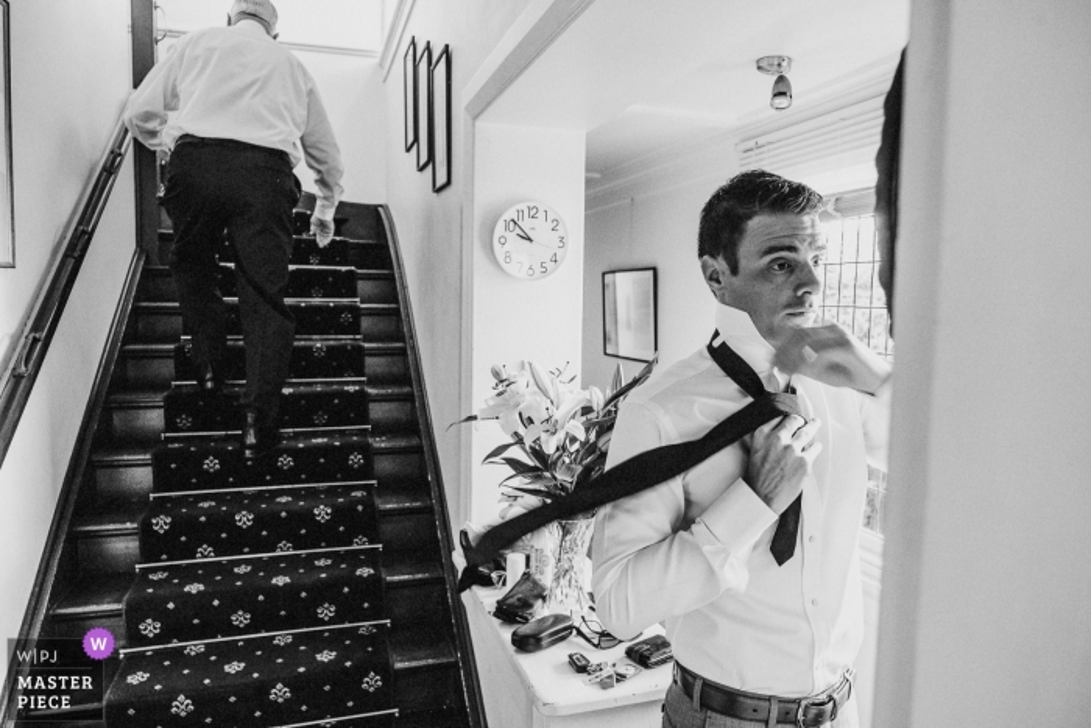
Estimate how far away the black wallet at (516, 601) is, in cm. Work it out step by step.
Endpoints: (540, 582), (503, 622)
Physical size: about 16.0 cm
Apparent size = sqrt((540 - 503)^2 + (622 - 582)^2) = 54 px
Focal length: about 710 px
Depth = focal length * physical size / apparent size = 710 * 16.0 / 54 = 210.4 cm
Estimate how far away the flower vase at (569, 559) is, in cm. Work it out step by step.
Endpoints: (573, 520), (568, 613)
Physical size: about 27.0 cm
Apparent size = sqrt((573 - 568)^2 + (613 - 520)^2) = 93 px
Depth = focal length * physical size / apparent size = 710 * 27.0 / 93 = 206.1 cm
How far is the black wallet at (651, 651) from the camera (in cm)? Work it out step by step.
Endpoints: (629, 659), (670, 644)
Physical size: about 11.3 cm
Apparent size = sqrt((670 - 629)^2 + (659 - 644)^2) = 44 px
Depth = focal length * physical size / apparent size = 710 * 11.3 / 44 = 182.3 cm
